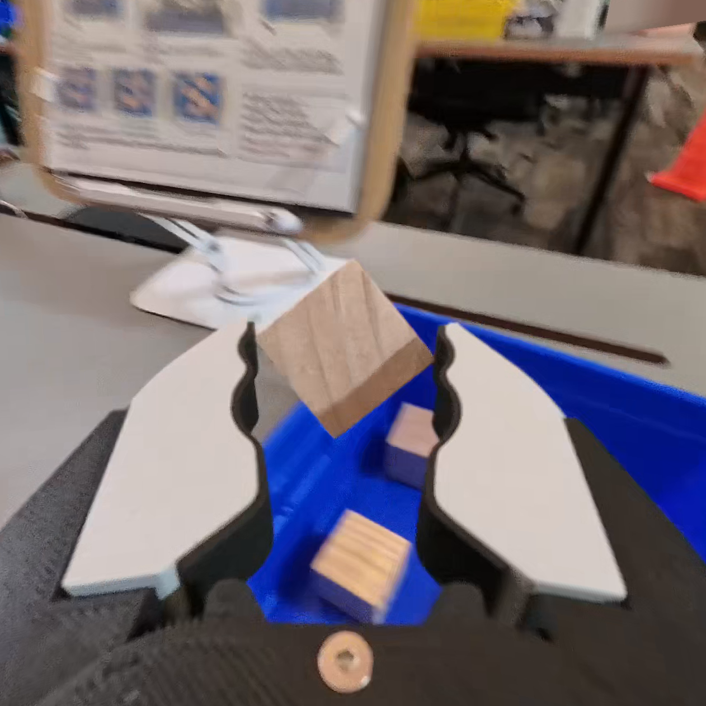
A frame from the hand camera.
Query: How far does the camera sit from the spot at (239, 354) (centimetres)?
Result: Its depth is about 11.0 cm.
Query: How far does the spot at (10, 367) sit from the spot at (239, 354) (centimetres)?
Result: Best guess: 42.6 cm.
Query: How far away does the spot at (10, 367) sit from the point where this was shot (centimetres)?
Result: Maybe 41.9 cm.
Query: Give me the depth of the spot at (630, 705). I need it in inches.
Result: The camera is 1.9 in from the spot at (630, 705).
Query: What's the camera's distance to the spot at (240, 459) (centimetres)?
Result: Roughly 8.1 cm from the viewpoint.
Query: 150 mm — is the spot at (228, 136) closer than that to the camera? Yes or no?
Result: no
